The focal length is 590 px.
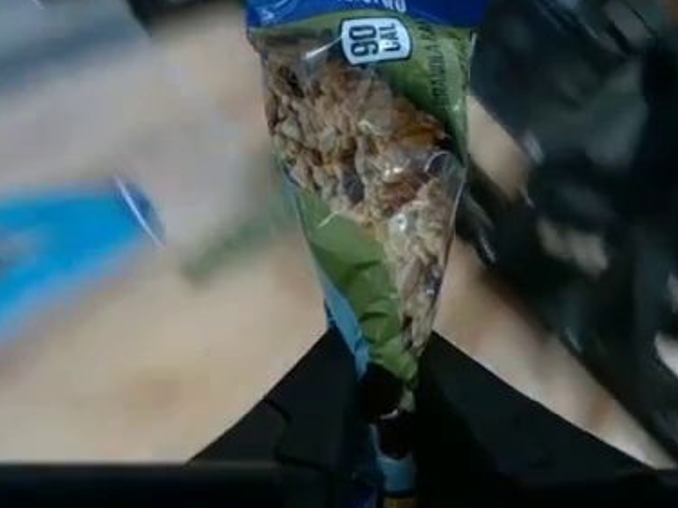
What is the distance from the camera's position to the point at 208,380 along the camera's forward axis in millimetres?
344

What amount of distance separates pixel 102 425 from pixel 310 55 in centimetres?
26.7

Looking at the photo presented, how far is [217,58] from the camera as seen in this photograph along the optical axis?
47.6 centimetres

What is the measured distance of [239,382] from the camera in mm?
353

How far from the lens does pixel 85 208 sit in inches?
13.91

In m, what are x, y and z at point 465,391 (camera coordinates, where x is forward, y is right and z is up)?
(0.078, 0.017, -0.018)

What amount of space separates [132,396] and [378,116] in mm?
271

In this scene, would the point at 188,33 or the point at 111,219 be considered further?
the point at 188,33

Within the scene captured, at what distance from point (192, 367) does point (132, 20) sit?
27.7 cm

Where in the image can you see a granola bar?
(366, 140)

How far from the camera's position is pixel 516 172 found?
622 mm

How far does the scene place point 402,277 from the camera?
0.09 m

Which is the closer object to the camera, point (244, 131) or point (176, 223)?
point (176, 223)

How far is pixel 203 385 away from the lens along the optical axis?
0.34 metres

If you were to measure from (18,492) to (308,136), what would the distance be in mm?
72

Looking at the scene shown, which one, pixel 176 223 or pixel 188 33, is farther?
pixel 188 33

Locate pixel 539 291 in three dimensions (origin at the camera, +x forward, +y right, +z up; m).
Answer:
(0.518, 0.176, -0.033)

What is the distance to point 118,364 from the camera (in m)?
0.32
